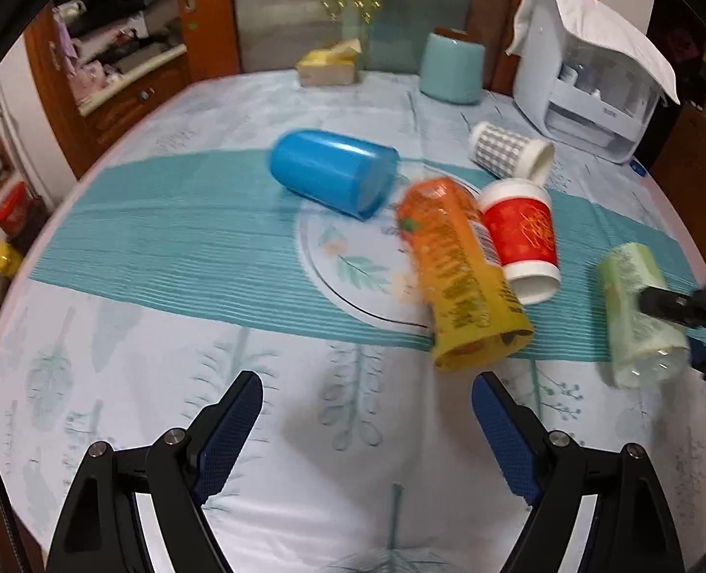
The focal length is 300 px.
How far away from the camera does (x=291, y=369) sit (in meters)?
0.185

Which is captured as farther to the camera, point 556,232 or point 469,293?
point 556,232

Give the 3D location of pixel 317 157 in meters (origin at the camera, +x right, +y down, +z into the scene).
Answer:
(-0.029, -0.104, 0.226)

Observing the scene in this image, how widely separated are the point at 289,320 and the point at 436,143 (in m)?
0.292

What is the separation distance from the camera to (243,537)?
122 mm

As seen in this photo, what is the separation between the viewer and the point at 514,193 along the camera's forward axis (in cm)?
19.1

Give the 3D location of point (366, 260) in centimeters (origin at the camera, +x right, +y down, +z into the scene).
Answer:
(1.0, -2.1, 23.4)

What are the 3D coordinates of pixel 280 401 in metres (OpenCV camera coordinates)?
(-0.045, 0.071, 0.172)

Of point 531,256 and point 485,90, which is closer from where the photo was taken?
point 531,256

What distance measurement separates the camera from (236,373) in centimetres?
18.2

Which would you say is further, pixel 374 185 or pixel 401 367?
pixel 374 185

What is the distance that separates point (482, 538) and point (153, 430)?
0.729 feet

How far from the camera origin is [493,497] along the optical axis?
0.443ft

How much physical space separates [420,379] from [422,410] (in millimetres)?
20

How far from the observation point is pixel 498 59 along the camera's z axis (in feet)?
1.555

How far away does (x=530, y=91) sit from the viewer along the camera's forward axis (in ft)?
1.229

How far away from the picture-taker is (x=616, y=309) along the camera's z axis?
0.537 ft

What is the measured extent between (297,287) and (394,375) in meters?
0.093

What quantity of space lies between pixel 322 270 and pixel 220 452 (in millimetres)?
166

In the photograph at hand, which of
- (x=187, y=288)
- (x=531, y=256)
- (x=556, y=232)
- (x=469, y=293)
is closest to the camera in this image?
(x=469, y=293)

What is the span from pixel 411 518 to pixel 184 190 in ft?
1.194

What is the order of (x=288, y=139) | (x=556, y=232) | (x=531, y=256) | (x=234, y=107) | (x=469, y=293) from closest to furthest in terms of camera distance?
(x=469, y=293)
(x=531, y=256)
(x=288, y=139)
(x=556, y=232)
(x=234, y=107)

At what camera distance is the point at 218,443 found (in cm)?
7.4
